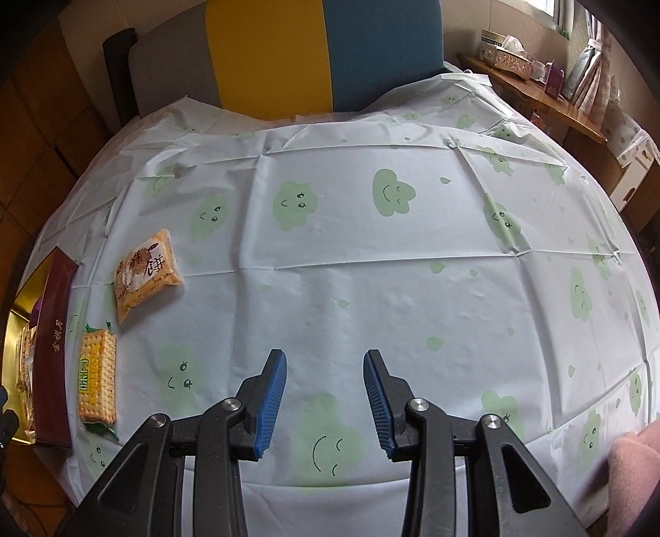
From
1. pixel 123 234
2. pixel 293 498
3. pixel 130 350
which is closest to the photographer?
pixel 293 498

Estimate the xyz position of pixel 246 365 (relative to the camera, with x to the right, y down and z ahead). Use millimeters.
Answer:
(-56, 56, 172)

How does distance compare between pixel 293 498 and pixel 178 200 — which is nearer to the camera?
pixel 293 498

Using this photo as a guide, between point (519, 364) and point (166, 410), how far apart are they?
0.926 feet

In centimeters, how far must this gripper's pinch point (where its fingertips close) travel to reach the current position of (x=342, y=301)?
6.7

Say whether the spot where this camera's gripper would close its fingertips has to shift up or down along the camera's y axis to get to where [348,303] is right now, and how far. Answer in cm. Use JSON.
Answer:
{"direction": "up", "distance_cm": 2.5}

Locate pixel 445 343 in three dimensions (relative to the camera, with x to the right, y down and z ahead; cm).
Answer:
(8.8, 4.0, 16.7)

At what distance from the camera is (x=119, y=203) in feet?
0.875

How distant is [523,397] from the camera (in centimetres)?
13.6

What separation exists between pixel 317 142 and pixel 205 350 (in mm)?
272

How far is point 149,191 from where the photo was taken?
275 mm

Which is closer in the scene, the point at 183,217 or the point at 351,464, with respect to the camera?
the point at 351,464

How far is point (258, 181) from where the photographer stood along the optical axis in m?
0.259

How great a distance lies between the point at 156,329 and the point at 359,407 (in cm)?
18.2

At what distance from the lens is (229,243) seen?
22.4cm

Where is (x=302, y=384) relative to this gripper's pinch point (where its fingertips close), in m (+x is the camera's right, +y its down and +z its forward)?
(-0.016, 0.029, 0.034)

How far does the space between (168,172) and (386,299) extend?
0.344 m

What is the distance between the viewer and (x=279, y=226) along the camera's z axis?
0.228 metres

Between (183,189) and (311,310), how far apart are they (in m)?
0.235

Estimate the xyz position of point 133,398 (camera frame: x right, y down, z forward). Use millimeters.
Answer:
(-167, 97, 159)

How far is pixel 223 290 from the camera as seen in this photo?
20.2 centimetres

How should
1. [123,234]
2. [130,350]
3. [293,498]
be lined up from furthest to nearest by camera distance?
[123,234], [130,350], [293,498]

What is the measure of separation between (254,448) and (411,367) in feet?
0.426

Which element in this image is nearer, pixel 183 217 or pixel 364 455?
pixel 364 455

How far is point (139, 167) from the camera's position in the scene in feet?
1.121

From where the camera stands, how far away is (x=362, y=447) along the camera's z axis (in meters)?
0.140

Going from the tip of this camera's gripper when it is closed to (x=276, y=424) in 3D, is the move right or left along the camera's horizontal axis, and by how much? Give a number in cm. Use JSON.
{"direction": "left", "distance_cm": 3.3}
